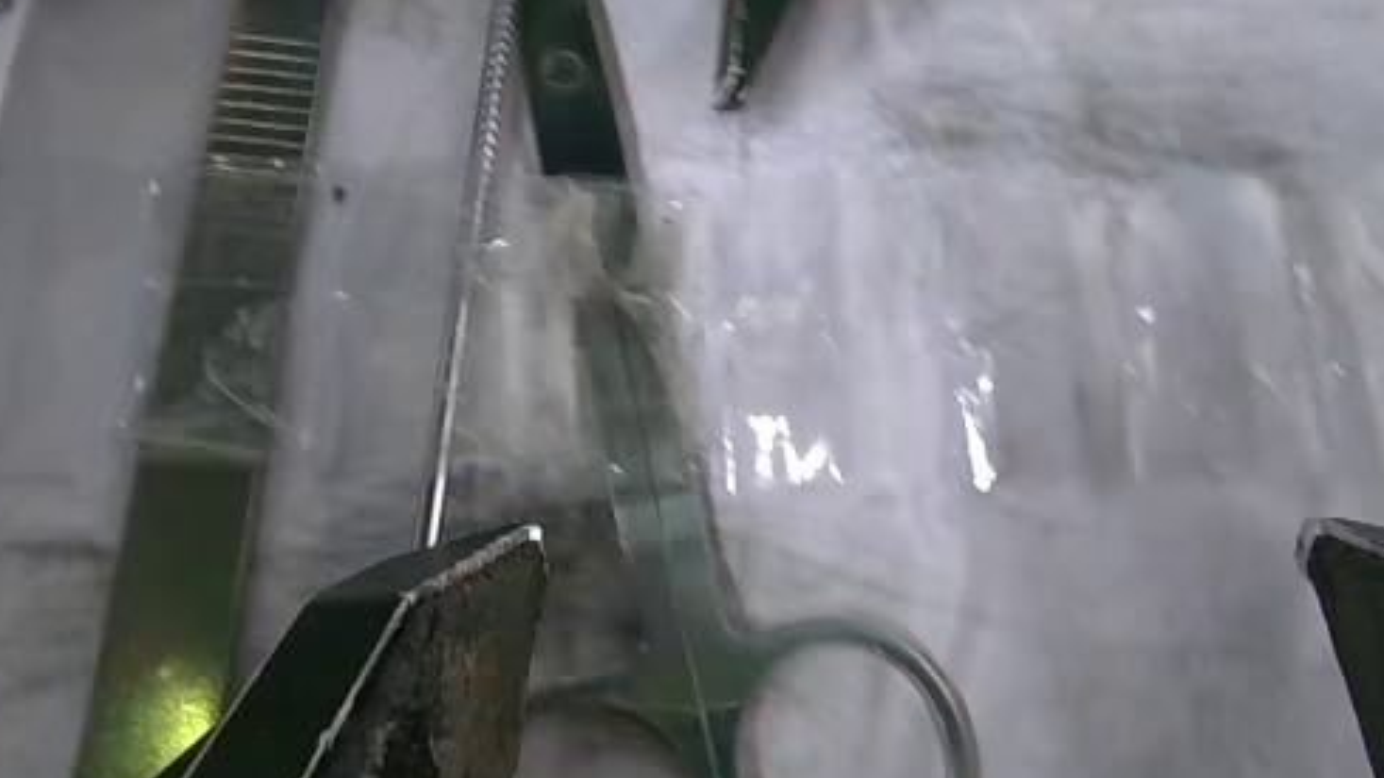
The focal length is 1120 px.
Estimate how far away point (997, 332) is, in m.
0.122
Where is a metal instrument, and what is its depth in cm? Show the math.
Location: (205, 431)
Endpoints: (165, 333), (276, 354)
Apparent size = √((276 − 165)² + (354 − 333)²) = 113 px
Actual size ≈ 1.1 cm
Distance from the camera = focal length × actual size ÷ apparent size = 1120 × 1.1 ÷ 113 = 10.9 cm
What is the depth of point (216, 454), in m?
0.104
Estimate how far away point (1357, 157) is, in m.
0.139
